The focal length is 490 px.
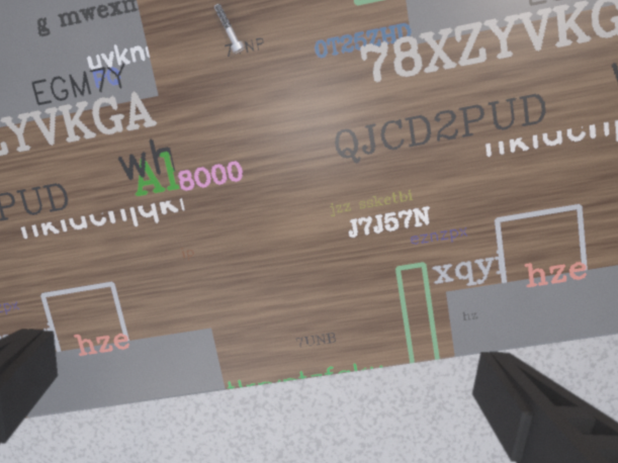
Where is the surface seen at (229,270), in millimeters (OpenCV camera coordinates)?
(-36, 18, 219)

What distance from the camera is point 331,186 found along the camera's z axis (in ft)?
0.689

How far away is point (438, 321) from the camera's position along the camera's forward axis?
0.219 metres

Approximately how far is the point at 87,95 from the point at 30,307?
0.337 feet

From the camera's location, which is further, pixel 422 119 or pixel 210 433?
pixel 210 433

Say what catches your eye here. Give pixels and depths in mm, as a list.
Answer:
- bolt [230,30]: 196 mm

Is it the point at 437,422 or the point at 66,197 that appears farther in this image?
the point at 437,422

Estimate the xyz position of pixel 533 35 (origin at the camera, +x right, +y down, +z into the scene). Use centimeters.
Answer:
(9.0, -7.8, 19.5)

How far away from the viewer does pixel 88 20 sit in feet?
0.664

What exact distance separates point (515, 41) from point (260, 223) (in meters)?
0.129

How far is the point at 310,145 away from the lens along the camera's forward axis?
0.207 metres

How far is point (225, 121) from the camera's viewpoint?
0.680ft

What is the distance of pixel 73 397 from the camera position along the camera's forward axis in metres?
0.235

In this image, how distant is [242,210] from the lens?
21.4 centimetres

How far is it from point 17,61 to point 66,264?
0.090 metres

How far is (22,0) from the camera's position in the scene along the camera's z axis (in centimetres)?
20.2

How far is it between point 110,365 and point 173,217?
0.260 ft
